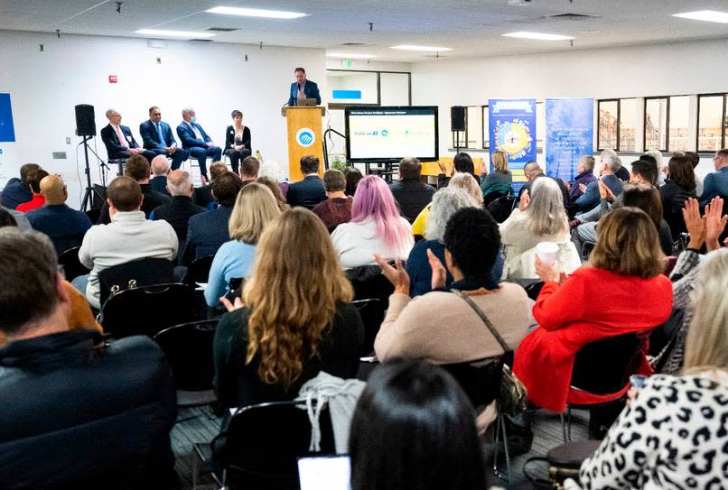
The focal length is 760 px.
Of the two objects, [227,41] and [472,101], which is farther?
[472,101]

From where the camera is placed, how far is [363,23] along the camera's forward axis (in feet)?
41.7

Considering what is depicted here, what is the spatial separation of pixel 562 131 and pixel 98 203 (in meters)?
8.36

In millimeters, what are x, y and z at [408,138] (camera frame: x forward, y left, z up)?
(13634, -805, 1894)

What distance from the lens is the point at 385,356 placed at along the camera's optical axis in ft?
9.09

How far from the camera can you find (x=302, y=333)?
2.53 meters

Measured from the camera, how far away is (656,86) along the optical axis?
16.3 metres

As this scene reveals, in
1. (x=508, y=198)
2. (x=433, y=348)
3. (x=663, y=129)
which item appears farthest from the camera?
(x=663, y=129)

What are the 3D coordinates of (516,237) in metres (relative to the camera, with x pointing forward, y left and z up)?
(5.03, -1.02, 0.05)

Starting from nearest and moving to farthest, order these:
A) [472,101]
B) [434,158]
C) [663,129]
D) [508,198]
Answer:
[508,198], [434,158], [663,129], [472,101]

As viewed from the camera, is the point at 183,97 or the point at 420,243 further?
the point at 183,97

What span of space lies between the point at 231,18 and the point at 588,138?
6889mm

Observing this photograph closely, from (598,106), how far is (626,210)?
1548 centimetres

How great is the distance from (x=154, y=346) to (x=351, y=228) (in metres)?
2.68

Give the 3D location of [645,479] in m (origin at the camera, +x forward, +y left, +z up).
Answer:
(1.65, -0.63, -0.53)

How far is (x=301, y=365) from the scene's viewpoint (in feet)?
8.29

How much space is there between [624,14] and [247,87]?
8029 mm

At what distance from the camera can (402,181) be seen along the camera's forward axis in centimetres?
714

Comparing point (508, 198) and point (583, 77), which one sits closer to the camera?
point (508, 198)

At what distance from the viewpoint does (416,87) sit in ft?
70.8

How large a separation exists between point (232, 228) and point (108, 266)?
33.4 inches

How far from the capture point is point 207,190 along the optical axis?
26.3ft

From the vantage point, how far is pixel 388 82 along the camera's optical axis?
2155 cm
